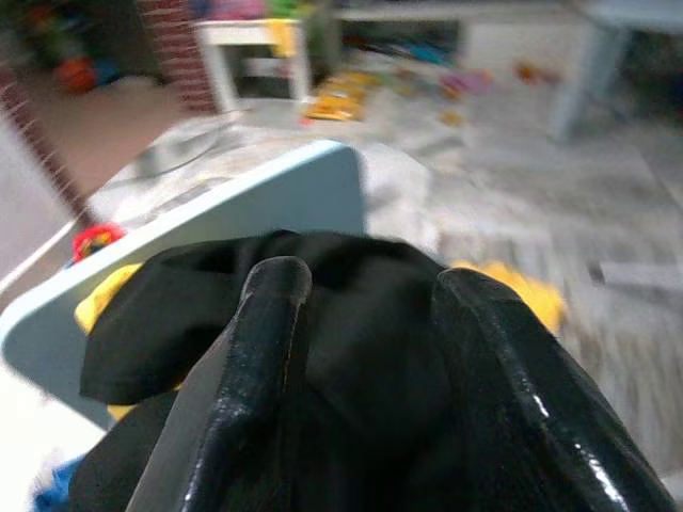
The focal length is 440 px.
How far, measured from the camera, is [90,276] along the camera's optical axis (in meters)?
0.34

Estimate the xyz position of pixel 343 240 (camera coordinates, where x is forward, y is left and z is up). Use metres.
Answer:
(0.243, 0.001, 0.008)

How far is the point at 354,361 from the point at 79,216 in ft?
4.54

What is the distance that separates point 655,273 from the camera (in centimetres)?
104.8

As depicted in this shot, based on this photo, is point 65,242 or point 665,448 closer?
point 665,448

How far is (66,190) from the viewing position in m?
1.23

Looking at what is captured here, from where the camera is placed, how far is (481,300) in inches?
3.00

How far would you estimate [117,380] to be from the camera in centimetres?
23.6

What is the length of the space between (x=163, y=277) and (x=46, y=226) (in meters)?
1.21

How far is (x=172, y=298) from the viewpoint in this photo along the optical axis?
239 mm

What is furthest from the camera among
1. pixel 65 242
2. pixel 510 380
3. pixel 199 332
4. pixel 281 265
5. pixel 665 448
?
pixel 65 242

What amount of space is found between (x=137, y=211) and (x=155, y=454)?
150.6cm

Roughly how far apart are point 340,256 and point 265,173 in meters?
0.22

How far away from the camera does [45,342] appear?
333 millimetres

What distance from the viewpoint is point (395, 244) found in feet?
0.98

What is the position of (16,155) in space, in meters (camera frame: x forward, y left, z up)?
(1.118, 0.850, 0.261)

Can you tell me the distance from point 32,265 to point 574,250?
57.13 inches

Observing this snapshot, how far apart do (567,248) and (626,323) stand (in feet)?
0.81

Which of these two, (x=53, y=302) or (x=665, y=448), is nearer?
(x=53, y=302)

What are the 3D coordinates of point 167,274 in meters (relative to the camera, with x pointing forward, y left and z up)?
(0.255, 0.105, -0.011)

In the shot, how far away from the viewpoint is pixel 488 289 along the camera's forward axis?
0.265 feet

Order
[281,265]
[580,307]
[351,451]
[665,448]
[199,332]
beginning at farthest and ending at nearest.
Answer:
1. [580,307]
2. [665,448]
3. [199,332]
4. [351,451]
5. [281,265]

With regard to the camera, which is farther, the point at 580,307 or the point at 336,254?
the point at 580,307
